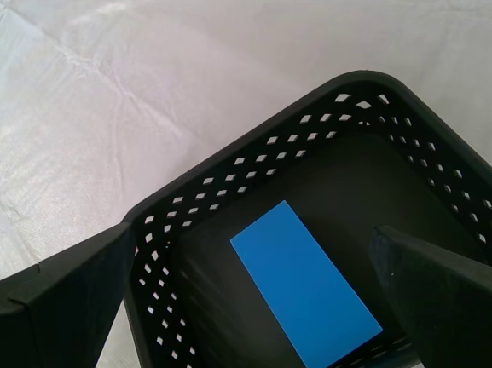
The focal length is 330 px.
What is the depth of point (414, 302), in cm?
8.4
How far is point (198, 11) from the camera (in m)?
0.35
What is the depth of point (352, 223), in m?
0.21
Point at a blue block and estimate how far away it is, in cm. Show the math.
Pixel: (304, 284)
Edge pixels: (258, 220), (347, 353)
Span in pixels = sqrt((347 - 258)**2 + (353 - 220)**2) = 160 px
True span ~ 8.3 cm
Depth = focal length * true span / span in pixels = 330 * 8.3 / 160 = 17.1 cm
